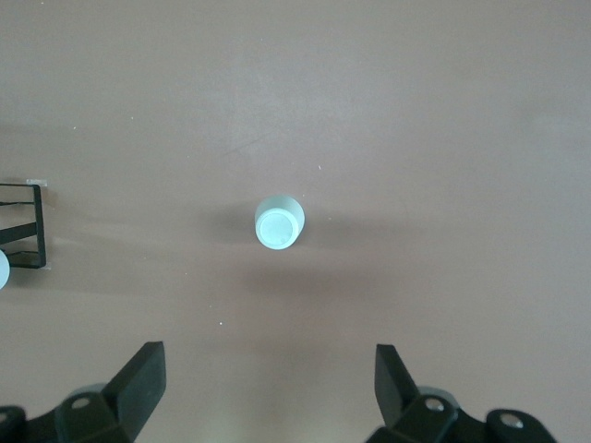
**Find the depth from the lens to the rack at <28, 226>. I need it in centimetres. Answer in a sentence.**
In this image, the depth of the rack at <28, 226> is roughly 52.1 centimeters.

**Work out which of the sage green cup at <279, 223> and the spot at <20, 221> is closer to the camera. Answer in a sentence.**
Of the sage green cup at <279, 223> and the spot at <20, 221>, the shallower in depth is the sage green cup at <279, 223>.

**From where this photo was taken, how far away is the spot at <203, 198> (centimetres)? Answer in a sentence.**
In this image, the depth of the spot at <203, 198> is roughly 54.6 centimeters.

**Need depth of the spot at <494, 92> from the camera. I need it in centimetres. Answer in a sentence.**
From the look of it, the spot at <494, 92> is 52.0 centimeters from the camera.

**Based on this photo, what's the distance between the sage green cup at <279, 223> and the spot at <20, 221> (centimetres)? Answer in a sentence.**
Between the sage green cup at <279, 223> and the spot at <20, 221>, the distance is 41.2 centimeters.

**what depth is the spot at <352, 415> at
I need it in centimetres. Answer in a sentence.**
From the look of it, the spot at <352, 415> is 61.2 centimeters from the camera.

